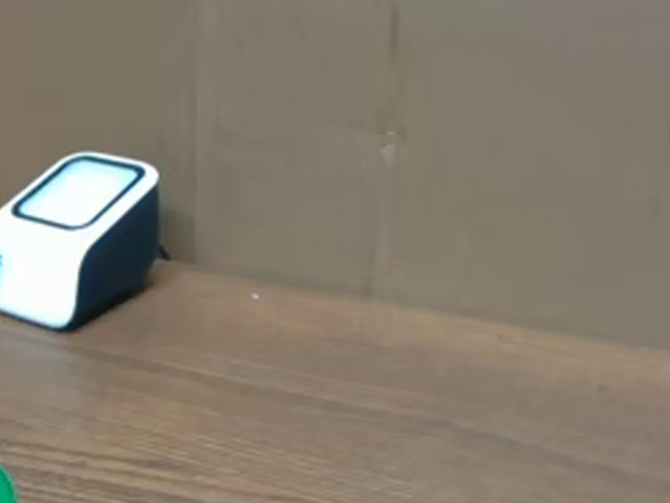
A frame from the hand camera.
**closer to camera: the point at column 472, row 340 or the point at column 442, row 429? Reply in plain English.**
The point at column 442, row 429 is nearer the lens.

**camera to the cardboard wall near column 593, row 73 distance pls
Reply in plain English.**
It's about 22.4 in away.

**Camera distance of the point at column 421, row 369? Reply in plain English.**
Around 21.9 in.

**Find the depth of the point at column 561, row 200. Reply in plain English.**
The camera is 23.6 in from the point at column 561, row 200.

**Which would the camera see as farther away: the point at column 30, row 208 or the point at column 87, row 461? Reply in plain English.**
The point at column 30, row 208 is the more distant one.

**Find the depth of the point at column 466, row 251. Reply in plain English.**
Approximately 24.7 in.

**What distance is there between the point at column 466, row 251 and the point at column 472, row 340? Reply in plain English.**
Looks like 2.6 in.

